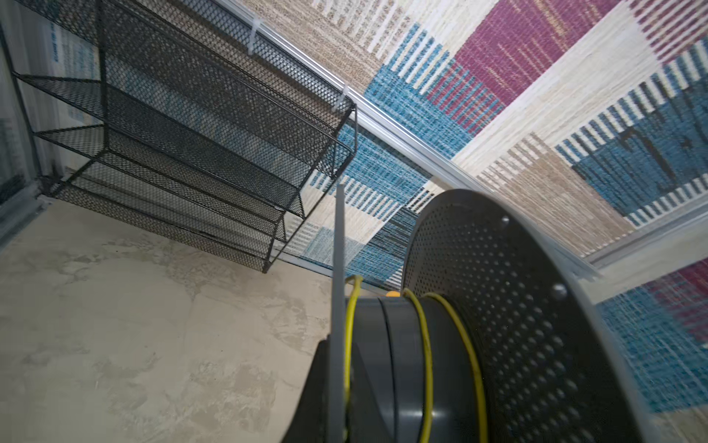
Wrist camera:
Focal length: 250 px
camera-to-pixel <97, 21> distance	311 mm
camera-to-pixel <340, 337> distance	69 mm
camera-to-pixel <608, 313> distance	632 mm
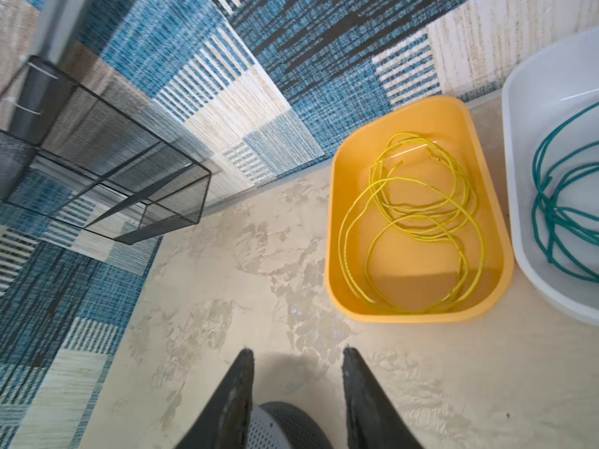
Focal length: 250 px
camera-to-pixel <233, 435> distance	67 mm
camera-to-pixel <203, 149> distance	546 mm
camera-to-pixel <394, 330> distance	277 mm
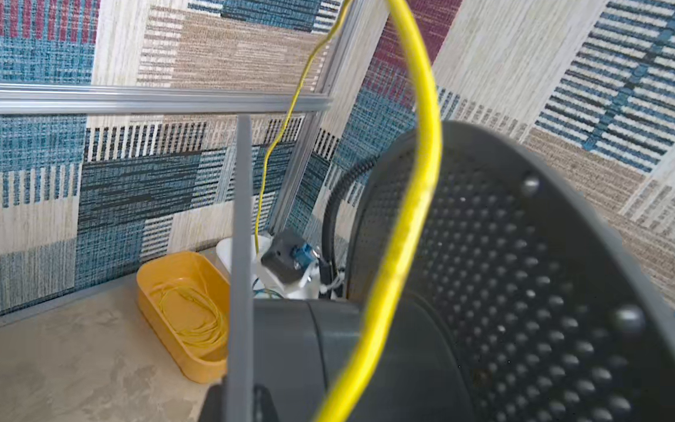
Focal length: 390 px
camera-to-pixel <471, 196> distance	129 mm
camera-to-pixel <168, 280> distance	766 mm
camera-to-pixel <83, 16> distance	454 mm
